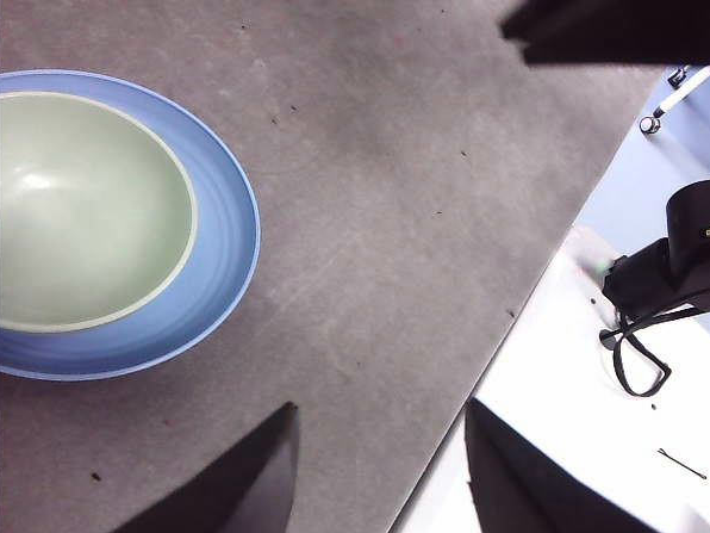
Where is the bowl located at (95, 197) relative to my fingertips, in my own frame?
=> left: 6.8 in, up: 0.3 in, forward: 8.6 in
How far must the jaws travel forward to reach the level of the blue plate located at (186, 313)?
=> approximately 6.8 in
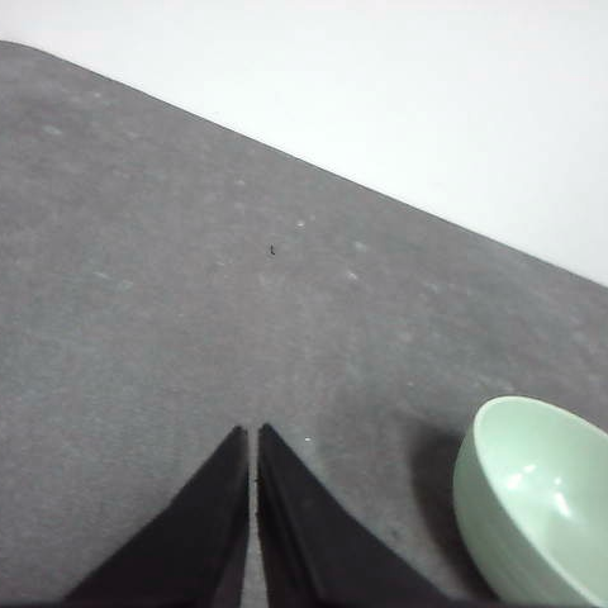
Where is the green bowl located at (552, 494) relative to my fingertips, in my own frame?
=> right: 6.7 in, down: 5.7 in, forward: 6.5 in
